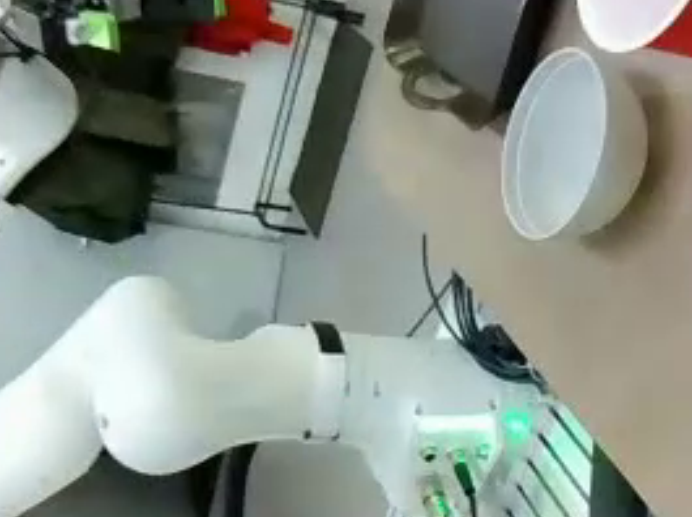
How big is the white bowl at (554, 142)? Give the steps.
Physical size ≈ 11.0 cm
Opposite edges: (574, 50), (574, 236)
Size in the image = 236 − 50 = 186 px
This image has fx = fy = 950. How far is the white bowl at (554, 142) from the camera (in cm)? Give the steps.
Depth = focal length × physical size / size in the image = 950 × 11.0 / 186 = 56.2 cm
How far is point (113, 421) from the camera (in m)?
0.79
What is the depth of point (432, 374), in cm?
90.9
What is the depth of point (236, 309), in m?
4.17
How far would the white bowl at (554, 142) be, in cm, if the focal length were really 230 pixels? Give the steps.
Depth = focal length × physical size / size in the image = 230 × 11.0 / 186 = 13.6 cm
